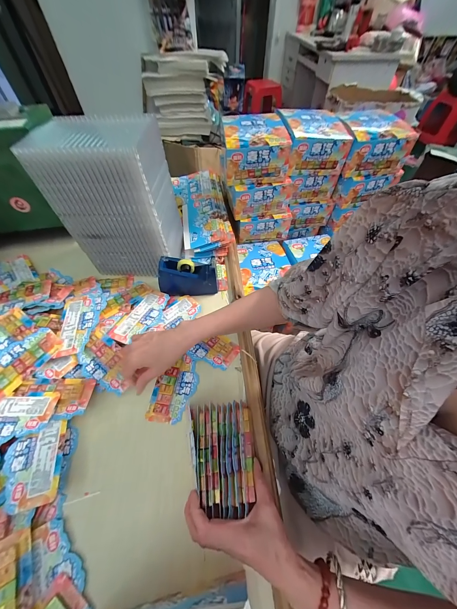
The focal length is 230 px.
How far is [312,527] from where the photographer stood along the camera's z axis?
1.212 ft

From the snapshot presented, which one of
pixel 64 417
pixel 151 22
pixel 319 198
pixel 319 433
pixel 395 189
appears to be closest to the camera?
pixel 395 189

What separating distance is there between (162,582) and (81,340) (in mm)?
386

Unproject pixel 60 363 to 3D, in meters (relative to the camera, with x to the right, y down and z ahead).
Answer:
(-0.323, 0.114, 0.451)

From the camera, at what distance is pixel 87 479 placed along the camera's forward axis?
1.207 ft

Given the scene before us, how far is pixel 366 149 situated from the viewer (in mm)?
567

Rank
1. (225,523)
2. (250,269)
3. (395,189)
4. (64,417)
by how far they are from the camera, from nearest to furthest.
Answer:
(395,189) → (225,523) → (64,417) → (250,269)

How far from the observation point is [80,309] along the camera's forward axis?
19.72 inches

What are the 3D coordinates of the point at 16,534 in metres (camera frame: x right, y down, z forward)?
(-0.286, 0.310, 0.315)

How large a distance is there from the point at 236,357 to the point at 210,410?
0.121 m

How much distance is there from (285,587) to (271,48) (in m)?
2.827

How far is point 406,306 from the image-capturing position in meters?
0.222

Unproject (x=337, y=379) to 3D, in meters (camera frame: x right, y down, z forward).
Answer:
(0.130, 0.090, 0.278)

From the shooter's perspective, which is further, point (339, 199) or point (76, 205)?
point (339, 199)

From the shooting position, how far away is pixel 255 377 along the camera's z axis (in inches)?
17.74

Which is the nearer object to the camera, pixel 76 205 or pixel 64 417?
pixel 64 417

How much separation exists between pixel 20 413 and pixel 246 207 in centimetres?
63.6

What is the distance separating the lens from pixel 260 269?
639 mm

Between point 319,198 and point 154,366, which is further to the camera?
point 319,198

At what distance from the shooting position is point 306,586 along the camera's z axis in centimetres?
25.9

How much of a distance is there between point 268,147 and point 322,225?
1.162 ft

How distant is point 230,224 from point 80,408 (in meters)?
0.528

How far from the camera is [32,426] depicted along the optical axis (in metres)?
0.375
